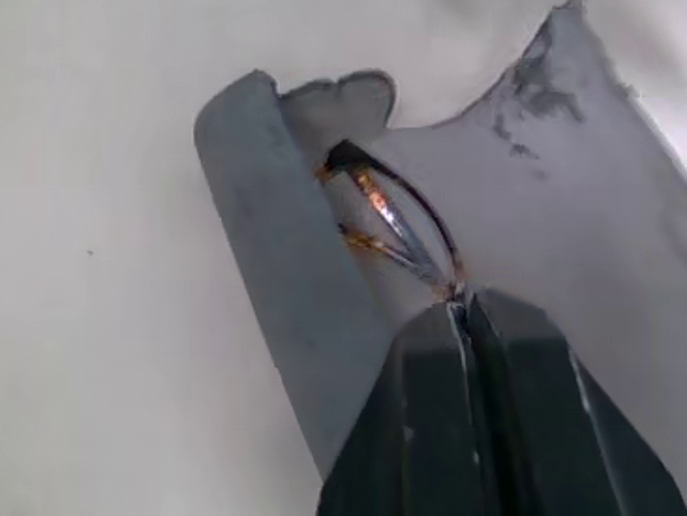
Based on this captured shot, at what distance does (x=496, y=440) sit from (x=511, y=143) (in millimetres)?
136

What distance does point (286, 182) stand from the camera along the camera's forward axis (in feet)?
0.459

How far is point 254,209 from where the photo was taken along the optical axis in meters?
0.141

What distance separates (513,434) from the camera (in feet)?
0.214

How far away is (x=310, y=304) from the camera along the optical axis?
0.425 feet

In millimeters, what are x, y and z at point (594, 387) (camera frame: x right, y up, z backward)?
(24, -12, -70)

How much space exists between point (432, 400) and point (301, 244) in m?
0.069

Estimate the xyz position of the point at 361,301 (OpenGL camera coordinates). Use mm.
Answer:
(3, -7, -125)

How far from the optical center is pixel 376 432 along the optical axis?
68 millimetres

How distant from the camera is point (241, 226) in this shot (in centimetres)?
14.2

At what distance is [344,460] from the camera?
6.6 cm

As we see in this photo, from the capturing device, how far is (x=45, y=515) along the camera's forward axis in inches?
5.81

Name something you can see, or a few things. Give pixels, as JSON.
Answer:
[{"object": "glasses", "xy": [378, 201]}]
